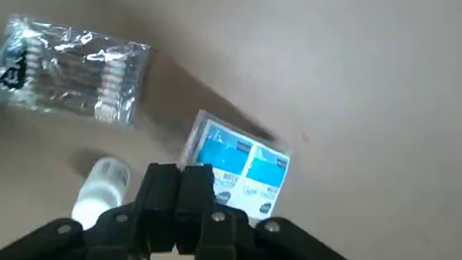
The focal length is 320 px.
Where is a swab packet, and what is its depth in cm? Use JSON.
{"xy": [66, 73], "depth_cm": 24.9}
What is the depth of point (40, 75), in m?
0.25
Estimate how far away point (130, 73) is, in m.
0.25
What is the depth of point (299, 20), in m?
0.24
